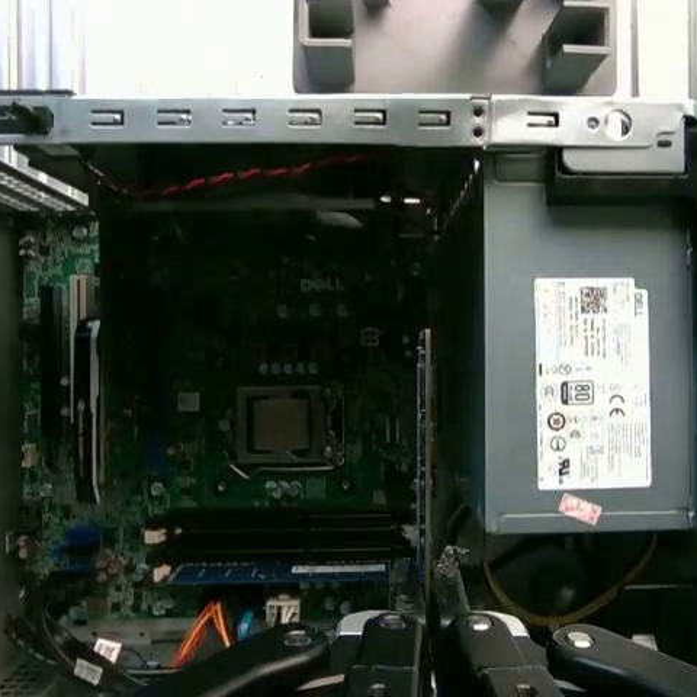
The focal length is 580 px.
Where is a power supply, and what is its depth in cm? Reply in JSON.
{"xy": [587, 378], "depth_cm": 21.3}
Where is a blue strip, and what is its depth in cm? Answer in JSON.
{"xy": [291, 571], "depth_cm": 33.0}
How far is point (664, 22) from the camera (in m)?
0.373
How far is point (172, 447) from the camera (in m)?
0.347
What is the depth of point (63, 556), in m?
0.344
